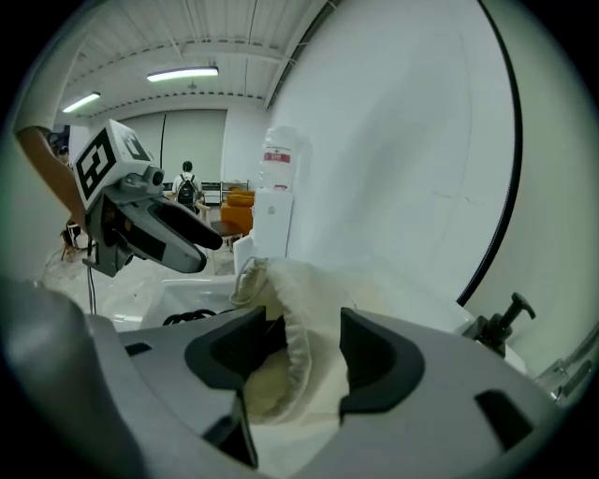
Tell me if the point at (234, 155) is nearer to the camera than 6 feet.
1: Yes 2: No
2
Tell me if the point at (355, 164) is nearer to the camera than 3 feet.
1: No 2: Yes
2
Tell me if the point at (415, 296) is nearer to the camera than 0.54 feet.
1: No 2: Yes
1
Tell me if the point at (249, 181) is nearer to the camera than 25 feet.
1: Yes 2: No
1
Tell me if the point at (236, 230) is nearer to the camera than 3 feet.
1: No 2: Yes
1
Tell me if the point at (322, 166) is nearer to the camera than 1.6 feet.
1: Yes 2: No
2
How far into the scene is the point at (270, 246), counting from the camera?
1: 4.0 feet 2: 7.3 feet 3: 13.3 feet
1
